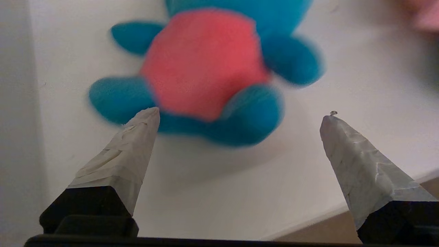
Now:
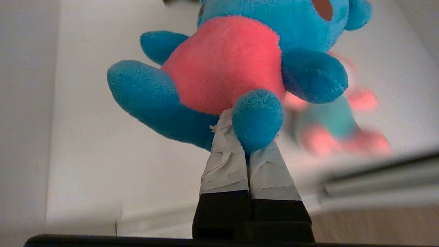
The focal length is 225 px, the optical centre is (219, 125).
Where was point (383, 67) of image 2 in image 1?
out of view
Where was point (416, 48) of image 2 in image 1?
out of view
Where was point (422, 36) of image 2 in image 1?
out of view
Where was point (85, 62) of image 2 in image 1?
[75, 45]
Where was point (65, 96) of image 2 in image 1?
[56, 101]
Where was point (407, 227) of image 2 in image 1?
out of view
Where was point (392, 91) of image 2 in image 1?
out of view
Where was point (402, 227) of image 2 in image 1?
out of view
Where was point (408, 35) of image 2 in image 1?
out of view
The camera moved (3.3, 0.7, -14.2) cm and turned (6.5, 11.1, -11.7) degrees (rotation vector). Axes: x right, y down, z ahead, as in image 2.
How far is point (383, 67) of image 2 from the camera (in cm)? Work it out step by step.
In image 1: out of view, so can't triangulate
Depth ≈ 49.3 cm
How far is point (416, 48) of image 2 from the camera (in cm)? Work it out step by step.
In image 1: out of view, so can't triangulate
Depth ≈ 54.1 cm
